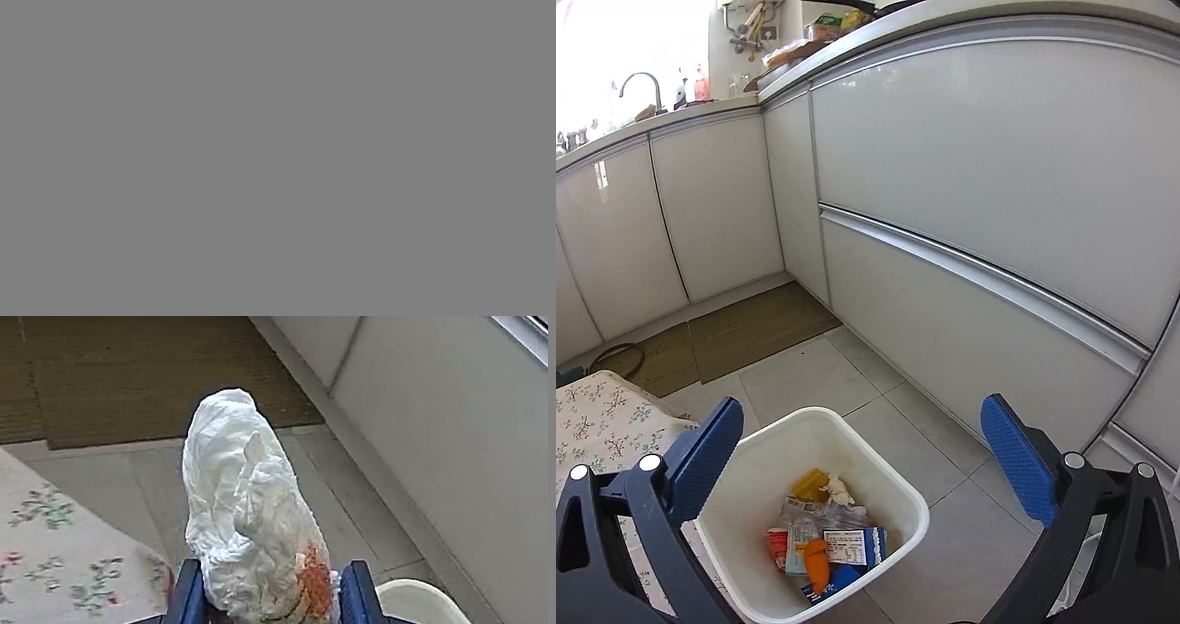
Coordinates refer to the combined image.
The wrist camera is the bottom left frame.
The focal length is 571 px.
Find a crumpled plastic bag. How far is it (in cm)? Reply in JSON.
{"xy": [256, 539], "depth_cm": 11.5}
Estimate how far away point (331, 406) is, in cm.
97.7
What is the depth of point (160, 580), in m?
0.41
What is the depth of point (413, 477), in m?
0.78
